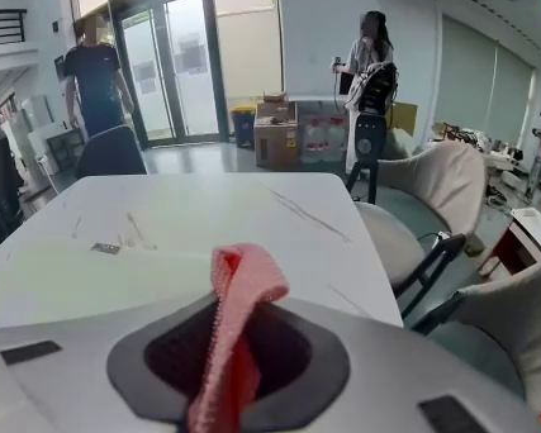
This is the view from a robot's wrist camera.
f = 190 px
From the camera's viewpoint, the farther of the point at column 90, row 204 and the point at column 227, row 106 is the point at column 227, row 106.
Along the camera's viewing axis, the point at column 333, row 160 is 2.34 meters out.
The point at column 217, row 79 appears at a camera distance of 2.34 meters.
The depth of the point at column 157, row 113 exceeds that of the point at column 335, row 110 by 0.48 meters.
